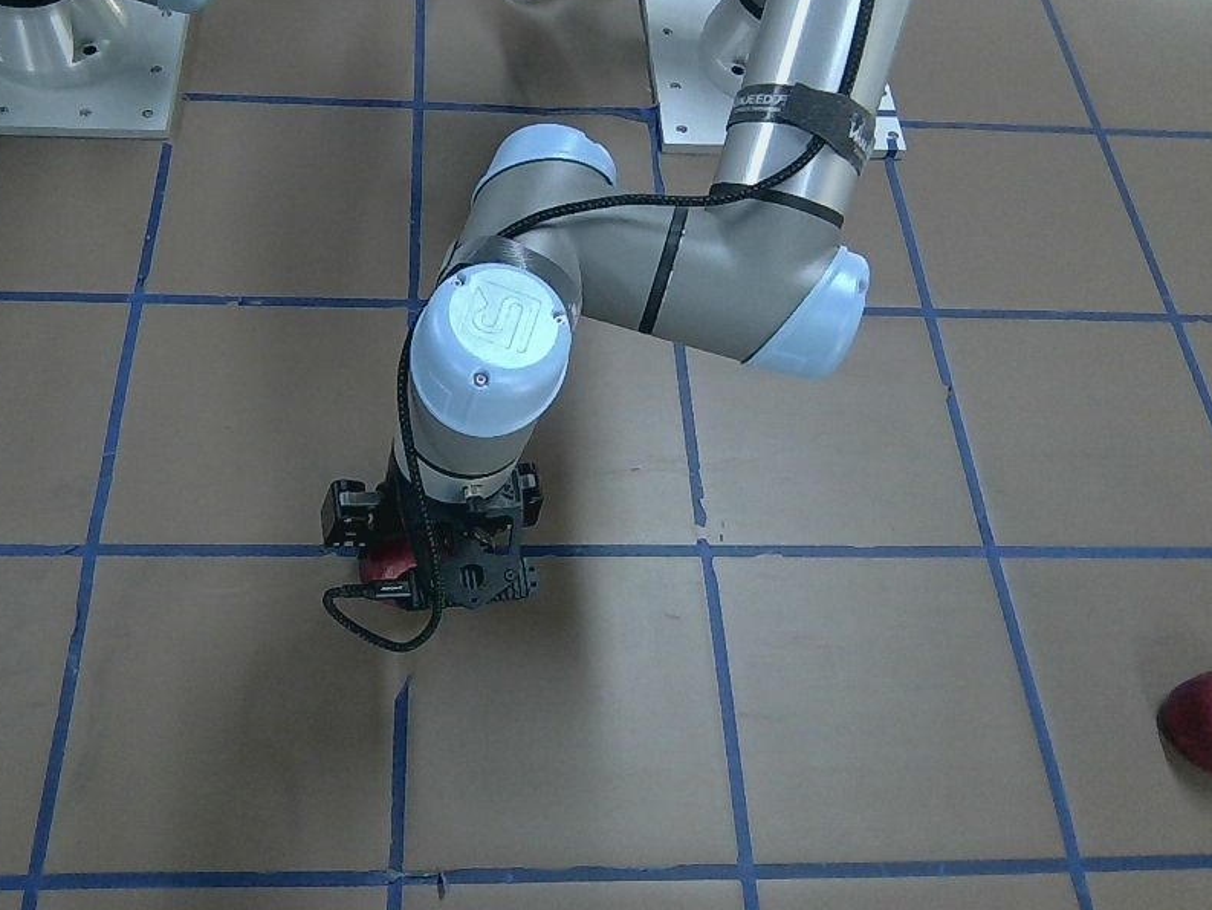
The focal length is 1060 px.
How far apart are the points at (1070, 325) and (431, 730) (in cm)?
69.3
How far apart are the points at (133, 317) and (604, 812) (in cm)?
57.5
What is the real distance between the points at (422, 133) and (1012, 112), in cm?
62.5
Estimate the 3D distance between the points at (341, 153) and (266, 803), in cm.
60.2
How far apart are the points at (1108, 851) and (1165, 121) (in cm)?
76.9
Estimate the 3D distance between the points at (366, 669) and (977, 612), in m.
0.49
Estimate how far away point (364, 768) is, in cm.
76.9
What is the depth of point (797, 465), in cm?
90.7
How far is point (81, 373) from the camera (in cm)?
92.1
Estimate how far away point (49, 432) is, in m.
0.89
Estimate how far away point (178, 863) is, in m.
0.73
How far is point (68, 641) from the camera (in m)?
0.80
